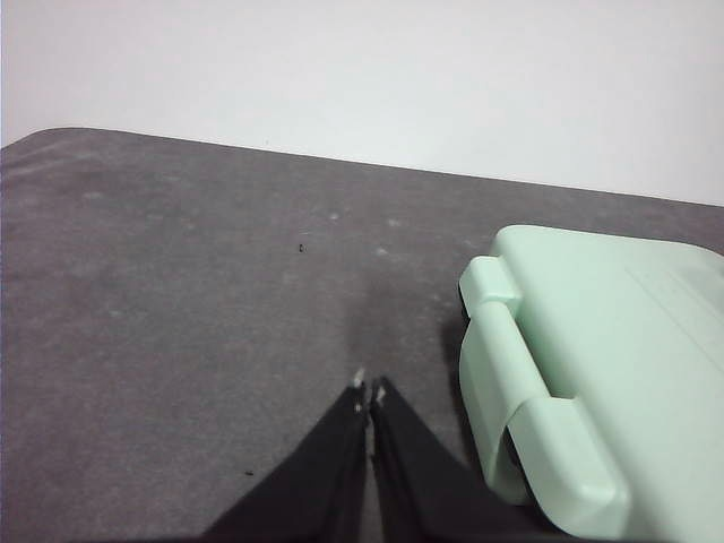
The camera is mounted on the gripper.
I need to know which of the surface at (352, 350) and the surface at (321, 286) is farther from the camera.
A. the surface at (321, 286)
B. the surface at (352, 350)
A.

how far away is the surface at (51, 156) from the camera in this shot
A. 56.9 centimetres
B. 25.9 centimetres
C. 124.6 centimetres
A.

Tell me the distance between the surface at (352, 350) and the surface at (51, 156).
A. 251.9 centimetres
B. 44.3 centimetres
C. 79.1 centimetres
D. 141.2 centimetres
B.

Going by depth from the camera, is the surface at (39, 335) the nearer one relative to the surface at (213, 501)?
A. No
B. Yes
A.

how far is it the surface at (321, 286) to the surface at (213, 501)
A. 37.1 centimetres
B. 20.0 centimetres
B.

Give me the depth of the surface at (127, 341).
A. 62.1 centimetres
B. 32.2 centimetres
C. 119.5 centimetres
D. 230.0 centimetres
B.

